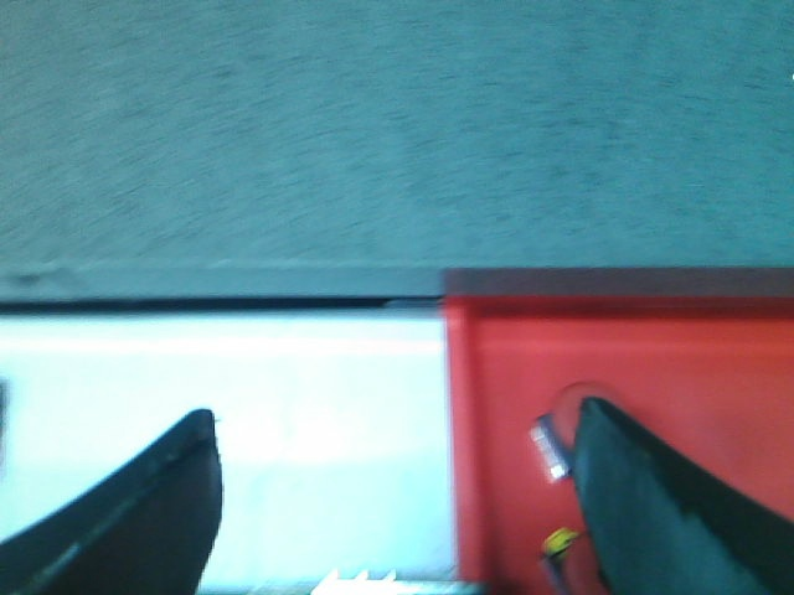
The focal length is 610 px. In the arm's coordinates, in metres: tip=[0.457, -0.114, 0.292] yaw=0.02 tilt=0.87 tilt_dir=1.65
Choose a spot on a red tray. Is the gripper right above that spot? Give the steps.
Red tray: at (699, 366)
Going straight down, the gripper lands at: (440, 565)
Gap right in the image ~ 0.166 m
Gap up in the image ~ 0.111 m
Image right, in the arm's axes = (cos(yaw), sin(yaw)) = (cos(0.02), sin(0.02)) = (1.000, 0.020)
Image up, in the arm's axes = (-sin(yaw), cos(yaw)) = (-0.020, 1.000)
Move = gap right * image right + gap up * image up = 0.166 * (1.000, 0.020) + 0.111 * (-0.020, 1.000) = (0.164, 0.114) m
Goal = tip + move = (0.457, -0.114) + (0.164, 0.114) = (0.621, 0.000) m
Length of the move = sqrt(0.164**2 + 0.114**2) = 0.200 m
Lined up (within 0.02 m)? 0.200 >= 0.02, so no
